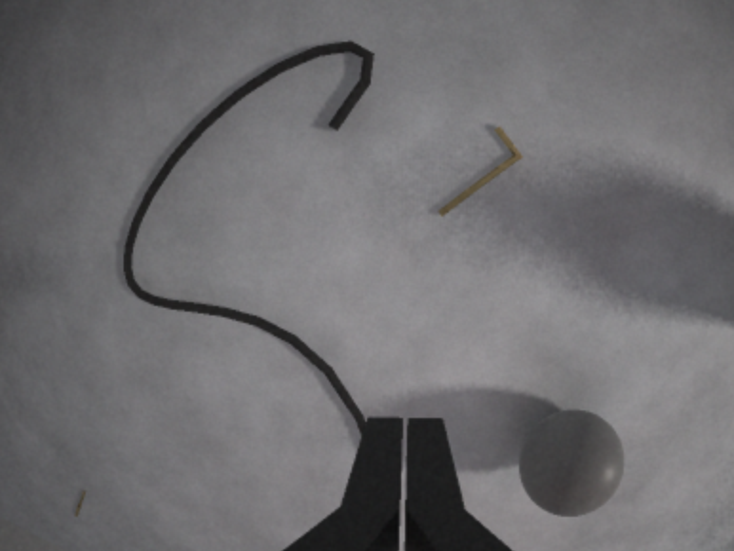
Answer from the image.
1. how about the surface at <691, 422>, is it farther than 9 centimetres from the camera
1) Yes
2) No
1
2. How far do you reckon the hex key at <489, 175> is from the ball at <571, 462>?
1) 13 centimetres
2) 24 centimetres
1
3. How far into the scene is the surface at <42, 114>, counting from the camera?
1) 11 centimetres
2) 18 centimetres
2
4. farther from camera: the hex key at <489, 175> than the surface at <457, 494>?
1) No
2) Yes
2
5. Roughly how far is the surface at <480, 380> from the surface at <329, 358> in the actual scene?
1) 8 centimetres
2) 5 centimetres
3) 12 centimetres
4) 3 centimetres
1
